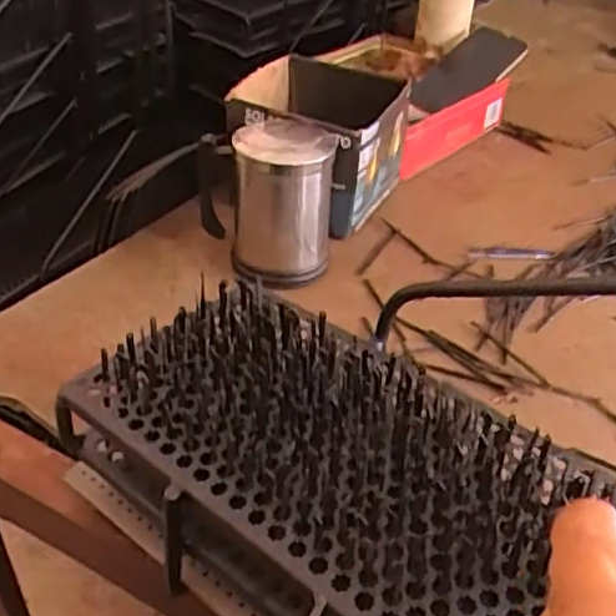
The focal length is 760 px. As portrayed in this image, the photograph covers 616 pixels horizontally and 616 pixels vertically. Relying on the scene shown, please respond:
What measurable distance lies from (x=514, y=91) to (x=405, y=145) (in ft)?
0.468

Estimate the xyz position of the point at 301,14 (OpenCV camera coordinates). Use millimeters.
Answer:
(-12, -539, 1400)

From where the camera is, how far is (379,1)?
1489 mm

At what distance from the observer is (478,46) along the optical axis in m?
0.903

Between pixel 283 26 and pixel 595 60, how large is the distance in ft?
2.003

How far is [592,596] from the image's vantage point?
0.206m

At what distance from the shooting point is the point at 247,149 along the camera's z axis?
1.889 feet

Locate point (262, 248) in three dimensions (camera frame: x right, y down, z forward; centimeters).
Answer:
(-3.9, -5.1, 65.0)

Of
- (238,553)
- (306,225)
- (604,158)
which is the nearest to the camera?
(238,553)

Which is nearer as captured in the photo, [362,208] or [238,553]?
[238,553]

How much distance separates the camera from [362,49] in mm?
996

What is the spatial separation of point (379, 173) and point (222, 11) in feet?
2.857

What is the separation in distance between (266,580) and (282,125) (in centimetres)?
38.6

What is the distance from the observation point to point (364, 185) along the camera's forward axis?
66.1 cm

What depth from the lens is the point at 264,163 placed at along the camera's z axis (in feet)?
1.824

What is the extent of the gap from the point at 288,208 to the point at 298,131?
6.3cm

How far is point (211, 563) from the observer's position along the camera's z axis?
36.0cm

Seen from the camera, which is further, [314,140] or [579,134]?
[579,134]

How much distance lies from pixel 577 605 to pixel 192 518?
20.4 centimetres

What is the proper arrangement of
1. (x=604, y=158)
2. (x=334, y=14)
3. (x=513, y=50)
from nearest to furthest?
(x=604, y=158) → (x=513, y=50) → (x=334, y=14)

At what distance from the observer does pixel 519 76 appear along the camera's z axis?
83.9 centimetres

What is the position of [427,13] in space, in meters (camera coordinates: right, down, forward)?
(0.149, -0.369, 0.952)

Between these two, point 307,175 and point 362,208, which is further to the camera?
point 362,208
